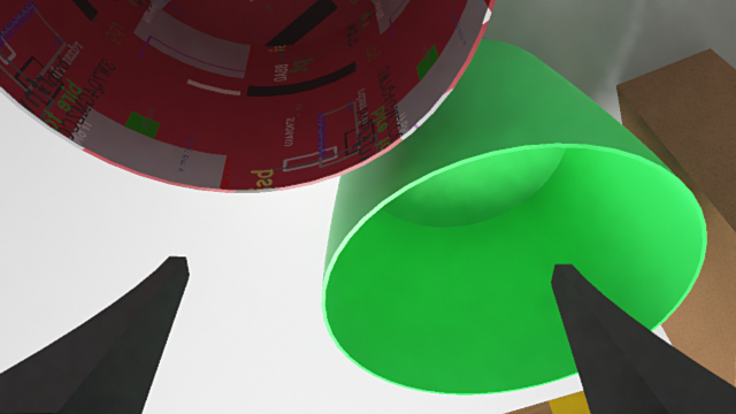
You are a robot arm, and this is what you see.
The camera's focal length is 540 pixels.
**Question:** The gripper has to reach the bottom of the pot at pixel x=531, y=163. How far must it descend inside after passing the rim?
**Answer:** approximately 9.3 cm

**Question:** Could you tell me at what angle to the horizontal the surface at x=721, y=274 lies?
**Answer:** approximately 90°

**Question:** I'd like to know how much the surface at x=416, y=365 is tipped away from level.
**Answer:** approximately 85°

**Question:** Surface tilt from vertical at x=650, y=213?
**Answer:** approximately 8°

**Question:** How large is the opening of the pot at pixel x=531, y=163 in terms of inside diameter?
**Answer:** approximately 13.4 cm

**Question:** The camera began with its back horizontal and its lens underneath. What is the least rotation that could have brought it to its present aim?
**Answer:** approximately 42°

